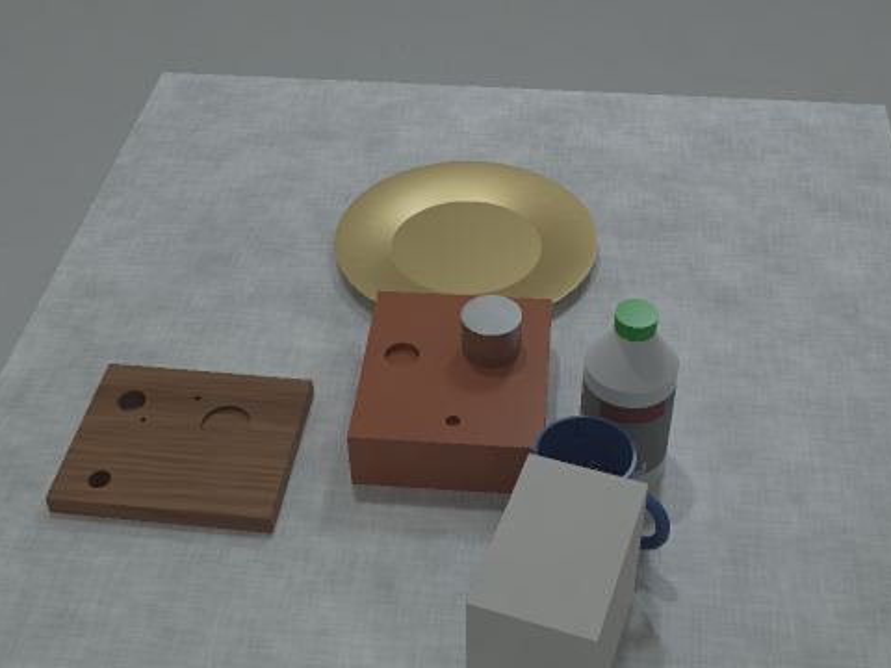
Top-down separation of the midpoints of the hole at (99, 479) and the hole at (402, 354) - 9.6 inches
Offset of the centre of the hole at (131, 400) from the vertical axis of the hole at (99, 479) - 3.2 inches
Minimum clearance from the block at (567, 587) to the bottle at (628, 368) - 3.5 inches
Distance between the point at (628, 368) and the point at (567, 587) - 7.6 inches
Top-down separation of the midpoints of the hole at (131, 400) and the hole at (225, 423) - 3.3 inches
